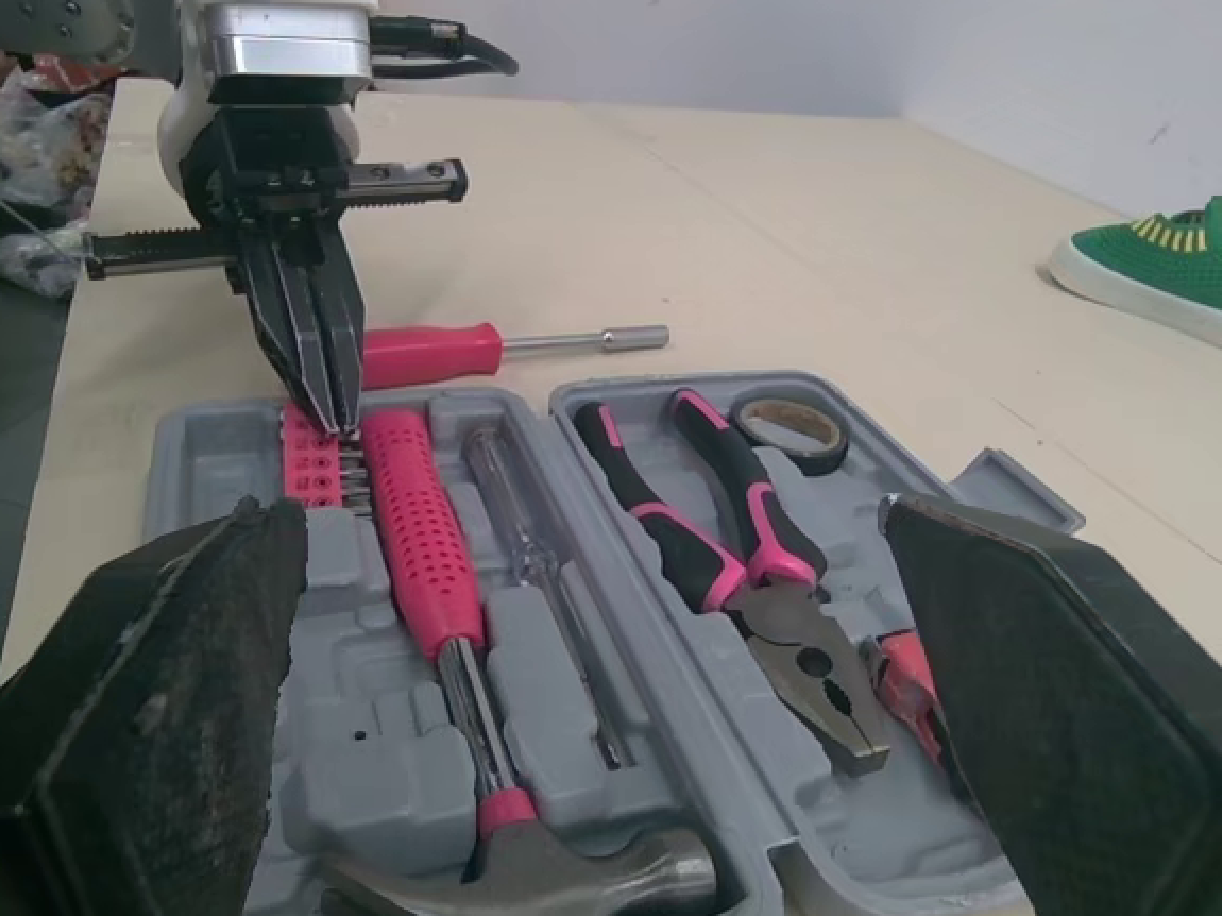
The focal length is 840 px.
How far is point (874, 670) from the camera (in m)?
0.220
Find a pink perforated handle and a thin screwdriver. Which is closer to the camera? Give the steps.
Pink perforated handle: at (417, 519), depth ≈ 23.5 cm
Thin screwdriver: at (402, 358), depth ≈ 31.9 cm
Compare the depths: 23.5 < 31.9
Closer: pink perforated handle
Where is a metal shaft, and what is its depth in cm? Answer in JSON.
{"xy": [534, 562], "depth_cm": 23.8}
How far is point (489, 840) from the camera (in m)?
0.164
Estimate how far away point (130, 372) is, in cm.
30.4
